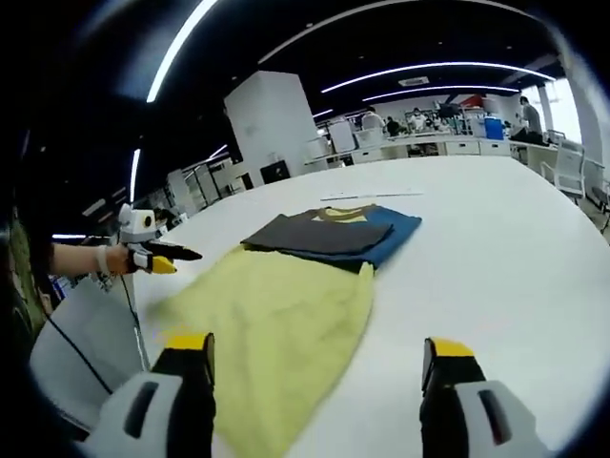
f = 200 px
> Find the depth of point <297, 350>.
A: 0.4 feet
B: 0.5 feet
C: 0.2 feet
B
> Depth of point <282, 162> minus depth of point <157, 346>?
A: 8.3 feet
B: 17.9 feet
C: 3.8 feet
A
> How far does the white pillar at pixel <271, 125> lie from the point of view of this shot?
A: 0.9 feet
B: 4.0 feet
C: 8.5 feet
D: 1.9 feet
C
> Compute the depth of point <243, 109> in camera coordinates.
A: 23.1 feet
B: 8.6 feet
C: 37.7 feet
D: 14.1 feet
B
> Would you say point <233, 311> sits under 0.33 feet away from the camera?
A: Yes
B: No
B
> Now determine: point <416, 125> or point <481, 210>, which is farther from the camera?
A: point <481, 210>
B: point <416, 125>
B
